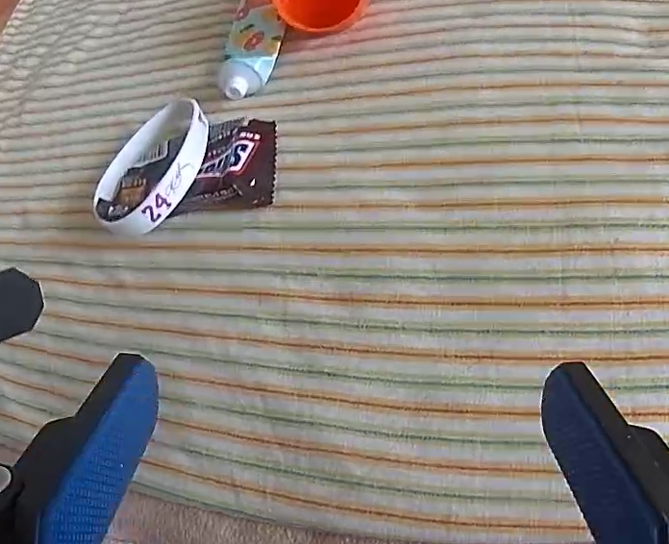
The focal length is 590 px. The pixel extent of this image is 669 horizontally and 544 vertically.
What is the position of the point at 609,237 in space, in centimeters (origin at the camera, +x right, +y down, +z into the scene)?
(9.4, -1.0, 18.7)

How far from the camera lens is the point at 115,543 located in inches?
8.26

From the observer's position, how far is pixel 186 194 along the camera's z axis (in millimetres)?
238

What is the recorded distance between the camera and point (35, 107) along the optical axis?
333mm

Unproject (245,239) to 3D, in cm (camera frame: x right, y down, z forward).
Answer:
(-3.6, -1.3, 23.7)

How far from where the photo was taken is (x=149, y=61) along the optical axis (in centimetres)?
31.1

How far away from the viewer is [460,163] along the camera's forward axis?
0.717 feet

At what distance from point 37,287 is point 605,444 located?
0.15m

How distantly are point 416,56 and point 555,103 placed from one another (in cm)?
6.7

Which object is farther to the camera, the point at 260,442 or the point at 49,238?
the point at 49,238

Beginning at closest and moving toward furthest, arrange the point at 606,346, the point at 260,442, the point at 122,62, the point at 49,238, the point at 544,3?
the point at 606,346 < the point at 260,442 < the point at 544,3 < the point at 49,238 < the point at 122,62

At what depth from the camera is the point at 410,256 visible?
0.691 ft

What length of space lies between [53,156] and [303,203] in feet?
0.56

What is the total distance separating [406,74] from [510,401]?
0.474ft

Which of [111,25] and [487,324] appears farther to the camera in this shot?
[111,25]

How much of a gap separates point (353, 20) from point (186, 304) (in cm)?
14.7

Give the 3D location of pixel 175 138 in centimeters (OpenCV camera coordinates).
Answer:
(-7.5, -6.2, 26.7)

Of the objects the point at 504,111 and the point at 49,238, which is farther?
the point at 49,238

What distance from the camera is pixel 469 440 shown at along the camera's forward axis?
18.0cm

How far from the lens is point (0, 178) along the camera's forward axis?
0.32 metres

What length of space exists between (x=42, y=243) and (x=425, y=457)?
0.712 ft

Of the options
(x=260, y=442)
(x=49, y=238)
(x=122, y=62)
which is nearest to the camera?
(x=260, y=442)

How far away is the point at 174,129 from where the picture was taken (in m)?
0.28
